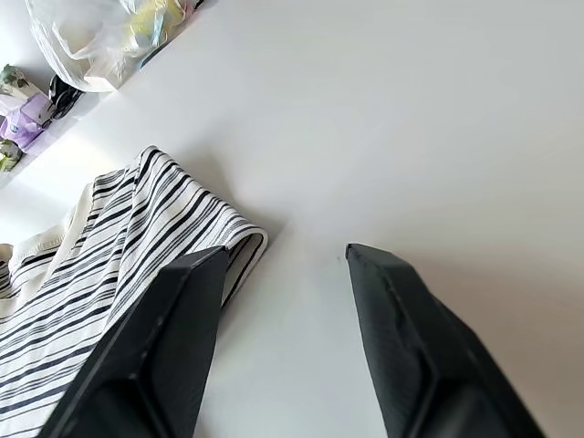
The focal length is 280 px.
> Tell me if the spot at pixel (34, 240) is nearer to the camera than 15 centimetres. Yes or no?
No.
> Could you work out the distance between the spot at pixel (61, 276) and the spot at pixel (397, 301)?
22.9 centimetres.
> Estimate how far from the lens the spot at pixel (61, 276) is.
19.5 centimetres.
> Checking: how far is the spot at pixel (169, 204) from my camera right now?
16.2 centimetres.
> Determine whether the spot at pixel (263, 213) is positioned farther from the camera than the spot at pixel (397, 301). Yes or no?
Yes.
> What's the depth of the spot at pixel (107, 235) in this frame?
19.0 centimetres.
